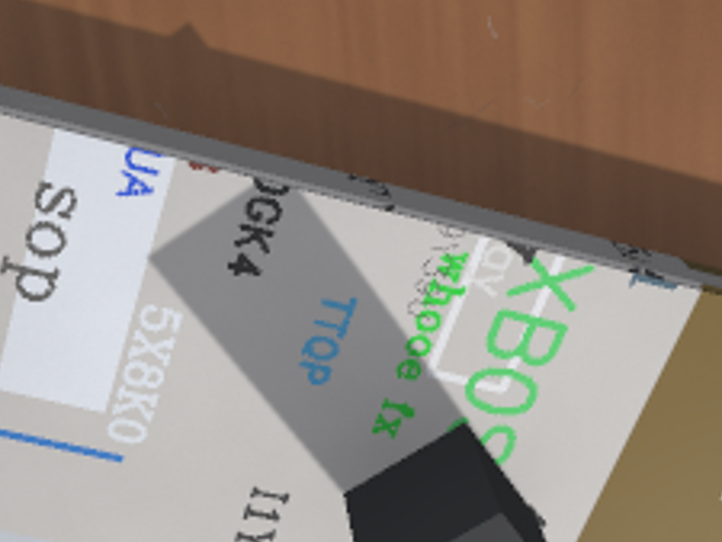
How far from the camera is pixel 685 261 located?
0.223 metres

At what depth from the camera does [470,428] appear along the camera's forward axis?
0.721 ft

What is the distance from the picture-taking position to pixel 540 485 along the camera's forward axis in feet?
0.748

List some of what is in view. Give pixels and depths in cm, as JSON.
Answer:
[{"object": "book", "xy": [293, 351], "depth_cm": 20.8}]

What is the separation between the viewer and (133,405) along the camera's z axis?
0.684 ft

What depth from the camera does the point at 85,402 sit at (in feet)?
0.679

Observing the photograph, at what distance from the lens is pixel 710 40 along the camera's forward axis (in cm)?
20.6

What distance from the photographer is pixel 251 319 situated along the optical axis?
20.4 centimetres

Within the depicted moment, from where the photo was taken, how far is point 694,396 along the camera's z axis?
22.3cm
